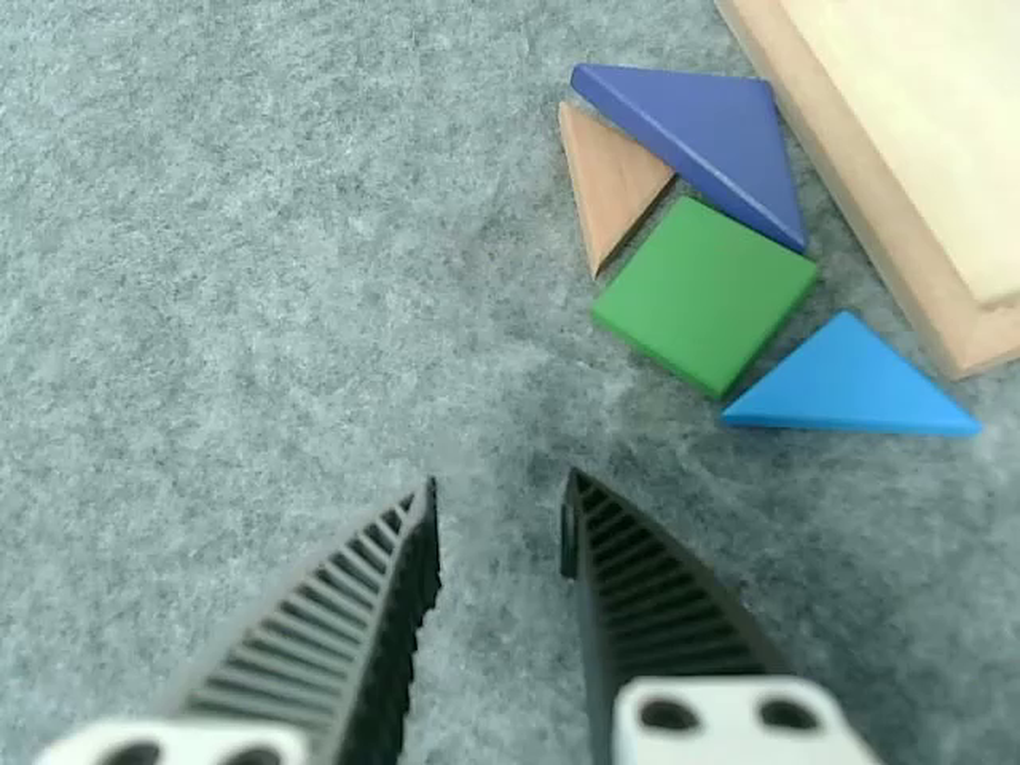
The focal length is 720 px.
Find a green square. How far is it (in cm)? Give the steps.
Location: (706, 290)
Endpoints: (652, 356), (754, 232)
Apparent span = √((754 - 652)² + (356 - 232)²) = 161 px
Real span ≈ 3.3 cm
Distance from the camera = focal length · real span / apparent span = 720 · 3.3 / 161 = 14.8 cm
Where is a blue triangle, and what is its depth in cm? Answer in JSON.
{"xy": [710, 126], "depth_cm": 15.9}
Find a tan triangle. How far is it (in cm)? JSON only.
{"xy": [617, 176], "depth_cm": 16.5}
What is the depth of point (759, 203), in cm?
15.2
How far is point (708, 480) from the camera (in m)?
0.14
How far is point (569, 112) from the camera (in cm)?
17.0
